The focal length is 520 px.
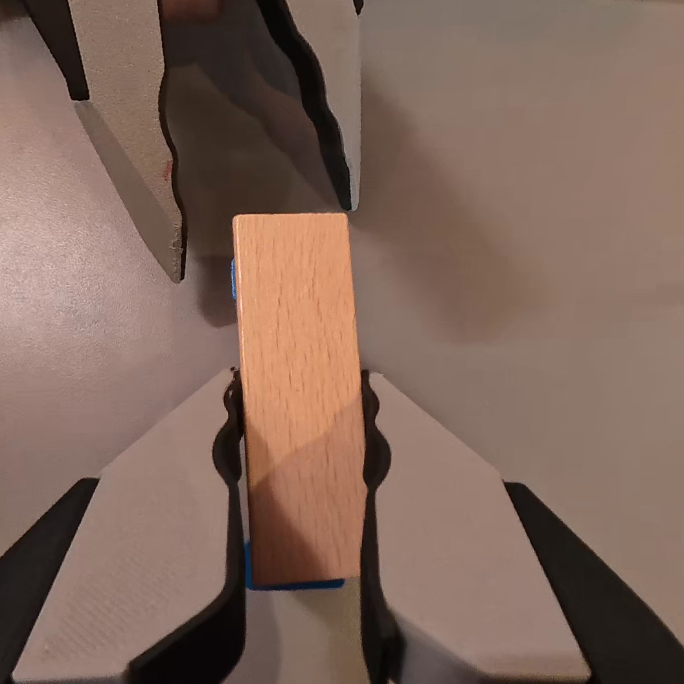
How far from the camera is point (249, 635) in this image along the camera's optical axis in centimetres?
18.9

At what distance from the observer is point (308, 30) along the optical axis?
191 millimetres

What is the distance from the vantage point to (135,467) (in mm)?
91

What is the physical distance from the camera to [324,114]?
0.208 meters

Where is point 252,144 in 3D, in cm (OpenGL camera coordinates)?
(-4.2, 8.4, -24.7)

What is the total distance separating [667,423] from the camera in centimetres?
23.8

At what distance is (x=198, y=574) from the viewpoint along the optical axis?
69 mm

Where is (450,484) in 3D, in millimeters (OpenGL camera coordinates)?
(19, -26, -92)

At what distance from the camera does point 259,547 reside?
113mm

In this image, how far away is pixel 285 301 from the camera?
132mm

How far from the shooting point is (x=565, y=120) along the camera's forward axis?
0.892 ft

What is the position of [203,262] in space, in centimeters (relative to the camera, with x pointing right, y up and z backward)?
(-6.1, 3.2, -22.9)
